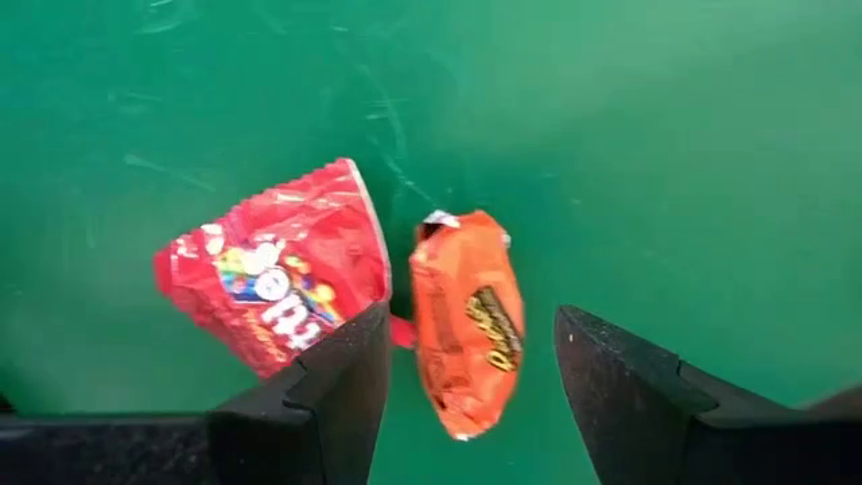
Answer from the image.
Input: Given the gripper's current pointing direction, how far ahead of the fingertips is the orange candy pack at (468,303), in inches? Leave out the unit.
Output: 0.9
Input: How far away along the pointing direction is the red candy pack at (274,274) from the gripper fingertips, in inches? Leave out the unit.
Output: 1.0
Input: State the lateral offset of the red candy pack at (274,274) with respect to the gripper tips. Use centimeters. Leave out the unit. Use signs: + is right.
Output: -5.9
